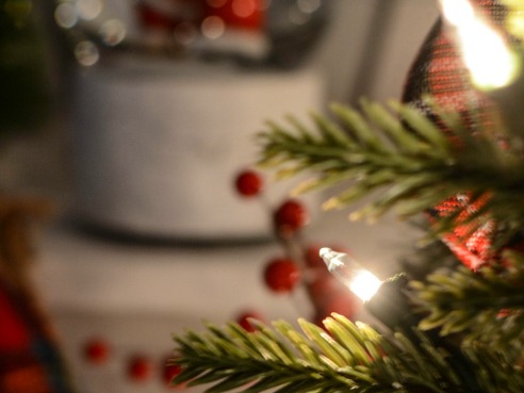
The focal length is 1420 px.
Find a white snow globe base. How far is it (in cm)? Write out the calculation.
Position in the image: (177, 147)
Opposite edges: (75, 181), (322, 96)
Span in pixels = sqrt((322 - 75)**2 + (181 - 96)**2) = 261 px
Physical span ~ 8.8 cm
Distance from the camera = focal length * physical span / span in pixels = 1420 * 8.8 / 261 = 47.9 cm
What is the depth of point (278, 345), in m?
0.161
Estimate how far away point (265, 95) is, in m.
0.478
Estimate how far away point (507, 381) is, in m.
0.159
